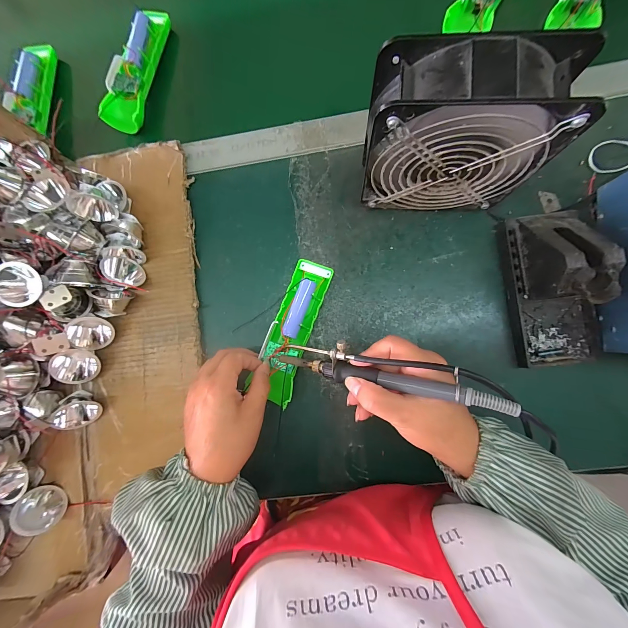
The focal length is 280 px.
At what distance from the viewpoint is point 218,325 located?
13.31 inches

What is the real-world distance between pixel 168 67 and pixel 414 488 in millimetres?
625

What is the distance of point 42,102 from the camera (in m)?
0.377

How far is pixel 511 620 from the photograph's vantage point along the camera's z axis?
15.9 centimetres

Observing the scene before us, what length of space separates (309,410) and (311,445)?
0.130ft

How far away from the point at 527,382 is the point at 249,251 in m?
0.434

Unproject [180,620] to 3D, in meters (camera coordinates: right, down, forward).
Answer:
(-0.107, 0.245, 0.226)

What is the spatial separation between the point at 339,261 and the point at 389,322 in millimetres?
91

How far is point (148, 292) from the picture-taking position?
341 millimetres

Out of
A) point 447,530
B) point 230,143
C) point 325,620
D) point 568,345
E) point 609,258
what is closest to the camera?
point 325,620

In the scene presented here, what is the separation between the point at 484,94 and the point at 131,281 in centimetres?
37.3

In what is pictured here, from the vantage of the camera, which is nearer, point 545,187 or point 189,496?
point 189,496

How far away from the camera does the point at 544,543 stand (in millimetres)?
193

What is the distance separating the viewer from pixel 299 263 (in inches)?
12.72

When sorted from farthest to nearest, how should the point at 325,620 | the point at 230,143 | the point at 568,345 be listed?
the point at 230,143 > the point at 568,345 > the point at 325,620

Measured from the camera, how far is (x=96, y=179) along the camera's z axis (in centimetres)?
33.6

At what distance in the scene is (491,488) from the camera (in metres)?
0.214

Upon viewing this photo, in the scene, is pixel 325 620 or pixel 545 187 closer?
pixel 325 620

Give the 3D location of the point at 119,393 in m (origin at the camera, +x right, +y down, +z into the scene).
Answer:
(-0.231, 0.094, 0.335)

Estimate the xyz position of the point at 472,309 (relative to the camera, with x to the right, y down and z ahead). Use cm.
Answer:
(17.8, -0.5, 31.7)

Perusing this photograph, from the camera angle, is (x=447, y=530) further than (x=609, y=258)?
No

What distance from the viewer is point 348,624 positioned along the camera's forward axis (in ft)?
0.551

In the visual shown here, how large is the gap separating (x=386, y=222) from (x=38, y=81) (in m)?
0.496
